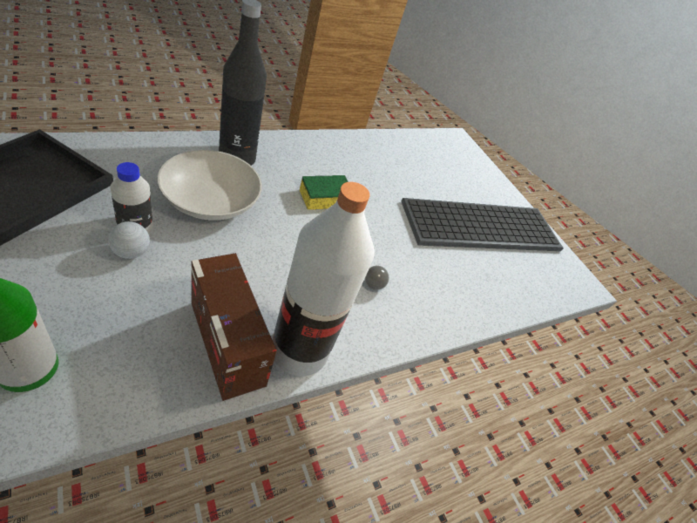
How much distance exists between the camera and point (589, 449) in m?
1.655

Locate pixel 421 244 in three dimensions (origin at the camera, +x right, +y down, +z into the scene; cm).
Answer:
(14.5, -3.4, 88.8)

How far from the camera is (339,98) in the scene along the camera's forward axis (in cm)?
243.2

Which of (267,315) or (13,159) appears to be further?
(13,159)

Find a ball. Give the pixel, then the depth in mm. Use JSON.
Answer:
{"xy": [376, 277], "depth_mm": 753}

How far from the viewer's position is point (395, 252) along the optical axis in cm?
86.1

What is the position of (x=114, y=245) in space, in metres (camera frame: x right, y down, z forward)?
(-0.346, -0.024, 0.657)

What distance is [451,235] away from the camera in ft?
2.992

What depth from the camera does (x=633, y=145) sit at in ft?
8.001

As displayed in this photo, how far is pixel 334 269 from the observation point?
0.470m

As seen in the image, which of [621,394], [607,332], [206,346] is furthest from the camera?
[607,332]

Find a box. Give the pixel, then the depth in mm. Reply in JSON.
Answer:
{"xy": [231, 325], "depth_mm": 550}

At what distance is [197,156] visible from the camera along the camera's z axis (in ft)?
2.760

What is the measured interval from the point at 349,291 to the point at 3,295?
34.9 cm

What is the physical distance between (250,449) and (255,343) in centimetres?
94.9

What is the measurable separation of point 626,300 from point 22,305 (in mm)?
2559

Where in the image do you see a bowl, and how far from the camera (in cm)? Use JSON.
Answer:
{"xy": [209, 184], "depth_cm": 84.5}

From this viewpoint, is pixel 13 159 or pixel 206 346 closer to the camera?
pixel 206 346

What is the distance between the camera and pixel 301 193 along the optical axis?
2.945 feet

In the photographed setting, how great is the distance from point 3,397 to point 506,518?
1.428m
